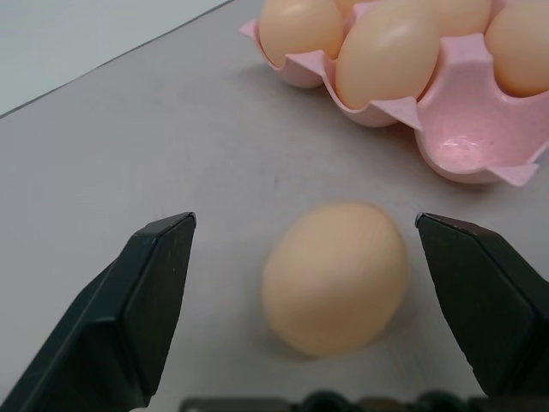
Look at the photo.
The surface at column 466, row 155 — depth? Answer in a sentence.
The surface at column 466, row 155 sits about 0.130 m away.

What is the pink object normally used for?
Holding eggs

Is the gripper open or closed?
The gripper is open.

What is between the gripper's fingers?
A single egg

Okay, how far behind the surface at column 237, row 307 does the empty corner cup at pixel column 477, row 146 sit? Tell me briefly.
0.025 m behind.

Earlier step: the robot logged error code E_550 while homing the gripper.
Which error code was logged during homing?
The error code logged was E_550.

